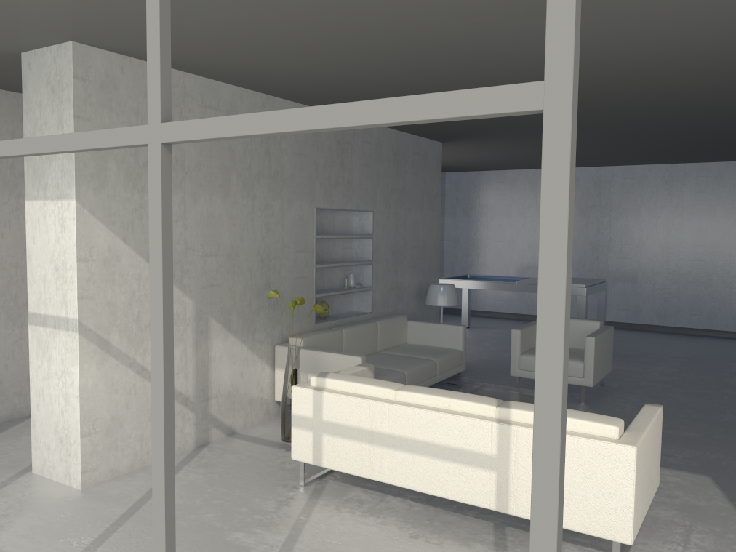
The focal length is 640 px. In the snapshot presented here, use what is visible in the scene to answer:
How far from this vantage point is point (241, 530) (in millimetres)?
3214

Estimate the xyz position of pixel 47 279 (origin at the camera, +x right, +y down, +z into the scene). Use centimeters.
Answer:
(-185, 2, 373)

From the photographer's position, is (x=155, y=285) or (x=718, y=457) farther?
(x=718, y=457)

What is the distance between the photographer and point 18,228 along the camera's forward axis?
495cm

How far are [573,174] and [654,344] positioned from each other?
8.37 m

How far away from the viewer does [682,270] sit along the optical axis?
30.9 feet

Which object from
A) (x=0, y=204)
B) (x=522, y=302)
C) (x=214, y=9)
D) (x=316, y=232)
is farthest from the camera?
(x=522, y=302)

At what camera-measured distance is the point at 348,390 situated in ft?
11.9

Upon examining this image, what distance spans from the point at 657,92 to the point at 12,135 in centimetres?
477

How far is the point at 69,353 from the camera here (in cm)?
366

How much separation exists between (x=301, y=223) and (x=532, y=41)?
8.17ft

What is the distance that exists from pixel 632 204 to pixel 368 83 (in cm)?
664

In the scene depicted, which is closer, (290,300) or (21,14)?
(21,14)

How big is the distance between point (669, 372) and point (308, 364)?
4242mm

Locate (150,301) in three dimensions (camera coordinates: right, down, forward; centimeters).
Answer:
(-57, 7, 169)

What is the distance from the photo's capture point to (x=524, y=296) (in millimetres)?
10692

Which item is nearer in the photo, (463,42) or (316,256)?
(463,42)

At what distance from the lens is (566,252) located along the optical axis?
3.64 ft

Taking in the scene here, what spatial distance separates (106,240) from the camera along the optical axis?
3.73 metres

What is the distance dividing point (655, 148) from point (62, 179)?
666cm

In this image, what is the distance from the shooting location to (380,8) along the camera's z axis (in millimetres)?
2909

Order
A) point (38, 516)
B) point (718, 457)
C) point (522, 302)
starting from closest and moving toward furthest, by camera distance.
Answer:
point (38, 516)
point (718, 457)
point (522, 302)

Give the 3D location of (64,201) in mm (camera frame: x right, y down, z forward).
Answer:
(-1698, -419, 3607)
